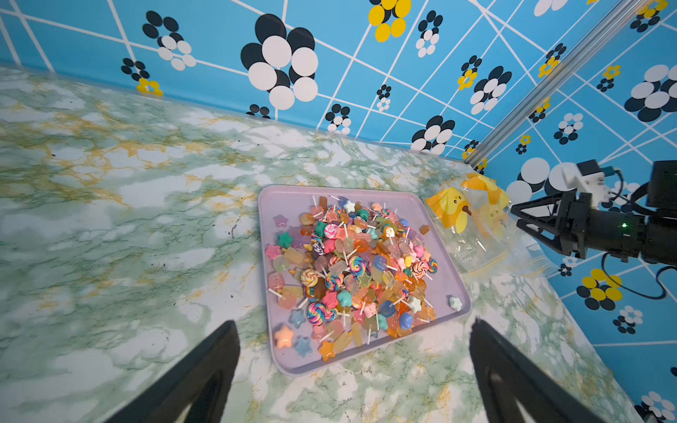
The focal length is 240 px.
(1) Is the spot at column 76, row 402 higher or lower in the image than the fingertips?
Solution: lower
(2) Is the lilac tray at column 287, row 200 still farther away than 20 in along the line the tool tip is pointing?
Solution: no
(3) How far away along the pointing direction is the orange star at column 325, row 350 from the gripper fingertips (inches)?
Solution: about 5.2 in
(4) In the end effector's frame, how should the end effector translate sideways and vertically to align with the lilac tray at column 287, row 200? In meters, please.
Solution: 0.112 m left, 0.108 m down
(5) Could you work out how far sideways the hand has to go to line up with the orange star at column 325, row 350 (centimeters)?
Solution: 3.2 cm left
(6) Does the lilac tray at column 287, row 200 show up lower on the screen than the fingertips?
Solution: no
